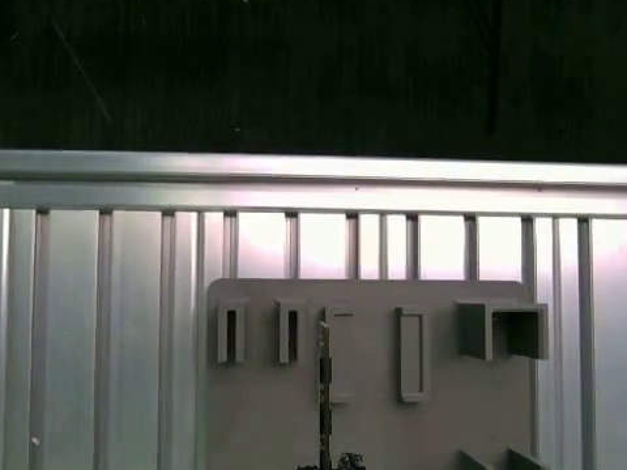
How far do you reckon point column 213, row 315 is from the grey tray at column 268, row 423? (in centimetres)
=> 7.6 centimetres
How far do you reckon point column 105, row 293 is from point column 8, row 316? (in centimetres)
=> 6.1 centimetres
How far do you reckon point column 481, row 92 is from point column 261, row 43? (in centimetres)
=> 51.8 centimetres
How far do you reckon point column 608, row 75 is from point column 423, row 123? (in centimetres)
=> 47.9 centimetres
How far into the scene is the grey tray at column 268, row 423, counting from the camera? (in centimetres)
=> 31.4 centimetres
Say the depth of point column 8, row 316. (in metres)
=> 0.311 metres
